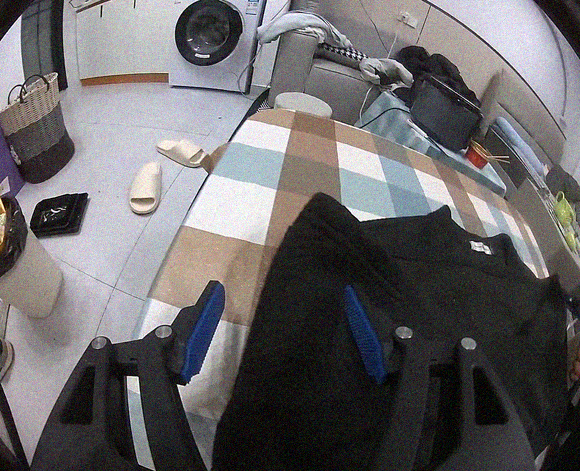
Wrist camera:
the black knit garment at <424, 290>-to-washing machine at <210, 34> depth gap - 98.9 centimeters
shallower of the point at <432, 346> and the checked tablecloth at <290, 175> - the point at <432, 346>
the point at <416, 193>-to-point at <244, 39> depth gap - 92.4 centimeters
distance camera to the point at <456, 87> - 86.4 centimeters
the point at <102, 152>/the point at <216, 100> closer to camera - the point at <102, 152>
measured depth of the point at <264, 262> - 16.5 centimeters
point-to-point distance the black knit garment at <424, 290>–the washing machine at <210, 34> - 193.1 centimeters
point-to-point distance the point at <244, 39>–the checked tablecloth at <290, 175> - 165.1 centimeters
